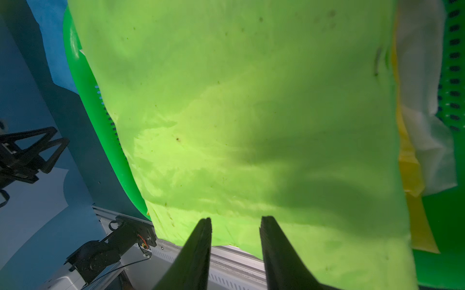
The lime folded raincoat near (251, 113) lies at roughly 10 cm from the camera.
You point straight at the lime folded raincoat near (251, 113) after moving 1 cm to the right and 6 cm up.
